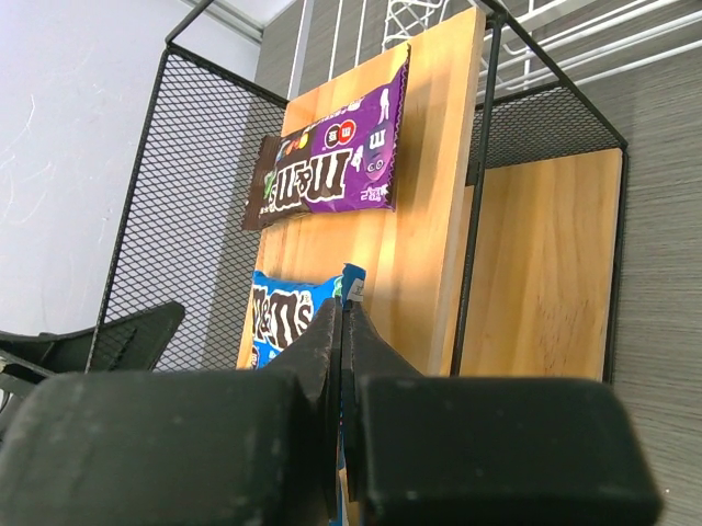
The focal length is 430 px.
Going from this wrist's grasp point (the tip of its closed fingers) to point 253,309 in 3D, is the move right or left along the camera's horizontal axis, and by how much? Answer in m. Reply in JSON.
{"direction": "left", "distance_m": 0.047}

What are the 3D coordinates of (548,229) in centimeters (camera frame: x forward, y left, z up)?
(28.9, -13.3, 2.2)

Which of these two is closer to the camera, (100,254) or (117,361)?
(117,361)

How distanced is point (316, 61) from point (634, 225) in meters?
0.497

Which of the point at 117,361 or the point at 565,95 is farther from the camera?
the point at 117,361

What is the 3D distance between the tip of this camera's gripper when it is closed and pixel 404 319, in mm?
32

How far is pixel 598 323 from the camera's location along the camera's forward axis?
0.255m

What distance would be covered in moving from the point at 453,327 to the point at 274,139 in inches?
6.65

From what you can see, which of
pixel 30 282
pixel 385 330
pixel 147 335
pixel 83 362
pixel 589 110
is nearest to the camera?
pixel 385 330

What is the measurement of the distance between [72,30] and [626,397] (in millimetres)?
835

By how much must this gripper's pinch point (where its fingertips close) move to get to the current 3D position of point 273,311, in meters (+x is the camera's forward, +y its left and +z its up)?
(0.039, 0.032, -0.004)

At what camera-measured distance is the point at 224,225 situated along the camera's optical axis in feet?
2.537

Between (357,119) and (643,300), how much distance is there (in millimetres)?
201

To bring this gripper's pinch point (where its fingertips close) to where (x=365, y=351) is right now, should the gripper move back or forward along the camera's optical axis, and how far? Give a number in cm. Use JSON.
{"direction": "back", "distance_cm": 5.2}

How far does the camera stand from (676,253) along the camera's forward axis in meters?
0.245

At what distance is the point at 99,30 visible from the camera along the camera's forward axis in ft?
2.210

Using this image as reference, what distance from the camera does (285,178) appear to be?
22.7cm

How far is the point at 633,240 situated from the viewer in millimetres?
263

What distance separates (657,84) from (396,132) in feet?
0.696

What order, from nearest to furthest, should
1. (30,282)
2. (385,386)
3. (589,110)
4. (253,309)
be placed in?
(385,386) < (253,309) < (589,110) < (30,282)

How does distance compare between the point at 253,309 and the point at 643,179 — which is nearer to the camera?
the point at 253,309

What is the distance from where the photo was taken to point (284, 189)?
0.739ft

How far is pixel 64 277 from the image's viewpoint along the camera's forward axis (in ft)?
2.096

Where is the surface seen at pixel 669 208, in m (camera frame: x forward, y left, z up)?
(0.252, -0.188, 0.032)

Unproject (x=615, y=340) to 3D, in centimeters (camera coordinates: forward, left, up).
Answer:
(25.9, -16.0, -4.7)

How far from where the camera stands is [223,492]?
1.17 inches

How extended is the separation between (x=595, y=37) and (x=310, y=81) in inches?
15.77
